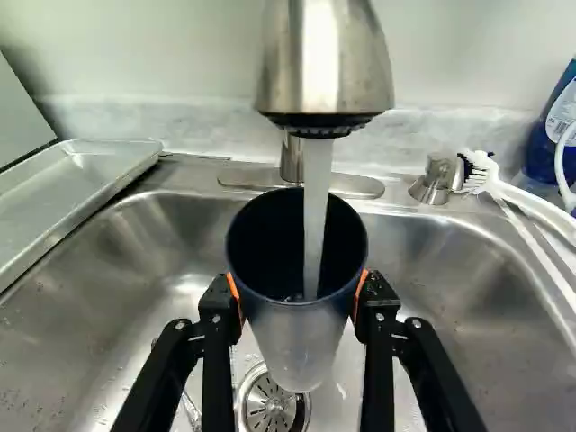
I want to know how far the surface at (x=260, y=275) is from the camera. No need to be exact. 6 inches.
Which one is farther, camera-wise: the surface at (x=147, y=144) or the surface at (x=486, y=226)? The surface at (x=147, y=144).
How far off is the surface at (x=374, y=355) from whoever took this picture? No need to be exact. 4 inches.
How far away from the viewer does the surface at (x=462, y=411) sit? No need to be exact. 3 inches.
